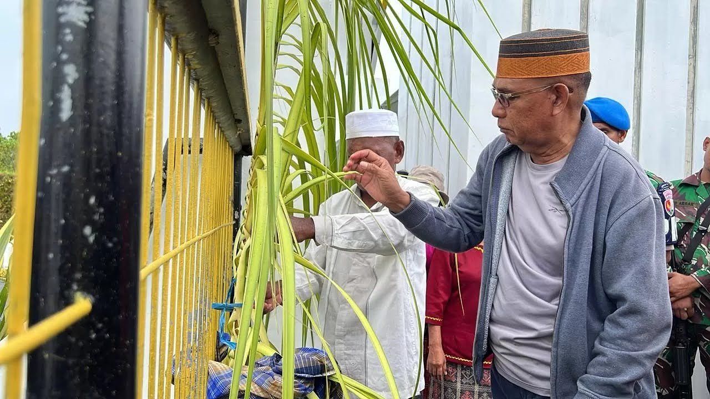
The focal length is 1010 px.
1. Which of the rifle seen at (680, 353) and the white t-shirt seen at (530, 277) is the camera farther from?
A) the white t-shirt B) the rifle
B
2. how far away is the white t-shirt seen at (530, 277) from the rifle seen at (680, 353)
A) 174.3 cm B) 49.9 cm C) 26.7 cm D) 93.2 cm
A
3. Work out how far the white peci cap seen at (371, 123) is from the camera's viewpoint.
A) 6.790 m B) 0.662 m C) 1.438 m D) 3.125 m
D
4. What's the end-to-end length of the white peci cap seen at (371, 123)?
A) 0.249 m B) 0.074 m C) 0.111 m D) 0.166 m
D
